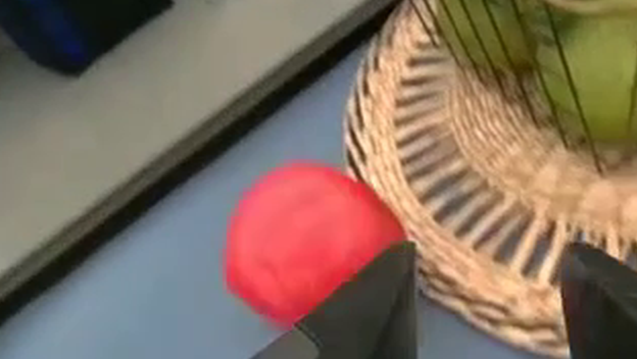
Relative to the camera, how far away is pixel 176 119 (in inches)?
77.14

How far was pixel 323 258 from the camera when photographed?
0.890ft

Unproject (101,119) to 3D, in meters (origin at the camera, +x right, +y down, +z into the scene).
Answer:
(-0.634, -0.181, 2.094)

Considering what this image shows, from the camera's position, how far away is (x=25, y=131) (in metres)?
2.195

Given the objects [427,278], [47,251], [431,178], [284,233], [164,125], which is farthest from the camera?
[164,125]

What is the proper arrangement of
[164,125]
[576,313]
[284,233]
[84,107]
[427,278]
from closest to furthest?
[576,313] → [284,233] → [427,278] → [164,125] → [84,107]

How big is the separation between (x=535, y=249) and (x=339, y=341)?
0.250 meters

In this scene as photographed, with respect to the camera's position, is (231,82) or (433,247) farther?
(231,82)

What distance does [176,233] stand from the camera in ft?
1.337

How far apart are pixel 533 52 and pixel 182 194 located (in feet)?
0.767

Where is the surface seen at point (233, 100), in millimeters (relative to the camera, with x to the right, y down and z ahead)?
(-54, -52, 452)

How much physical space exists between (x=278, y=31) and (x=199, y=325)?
1806mm

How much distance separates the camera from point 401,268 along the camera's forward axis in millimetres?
94

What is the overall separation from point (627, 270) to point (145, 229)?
36.4cm

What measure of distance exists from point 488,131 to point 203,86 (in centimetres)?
173.4

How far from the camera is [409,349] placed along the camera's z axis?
94 mm

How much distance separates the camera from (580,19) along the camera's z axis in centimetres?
27.9

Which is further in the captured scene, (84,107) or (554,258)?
(84,107)

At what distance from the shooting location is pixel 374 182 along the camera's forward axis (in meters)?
0.369

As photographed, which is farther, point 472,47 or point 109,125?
point 109,125

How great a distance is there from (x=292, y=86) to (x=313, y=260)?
0.206 meters

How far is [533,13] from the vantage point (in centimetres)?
28.5

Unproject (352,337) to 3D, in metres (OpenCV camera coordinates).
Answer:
(0.004, 0.017, 0.073)
